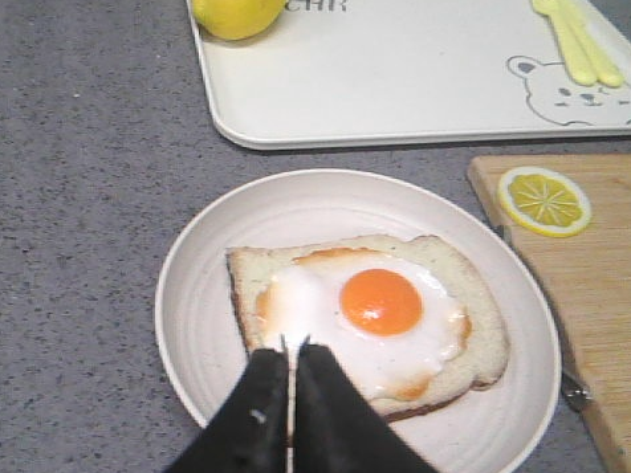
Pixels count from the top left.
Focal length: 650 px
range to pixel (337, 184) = 391 mm
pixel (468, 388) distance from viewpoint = 317 mm
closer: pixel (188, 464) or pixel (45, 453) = pixel (188, 464)
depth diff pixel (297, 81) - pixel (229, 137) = 68 mm
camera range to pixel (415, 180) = 438 mm
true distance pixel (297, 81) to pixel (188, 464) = 434 mm
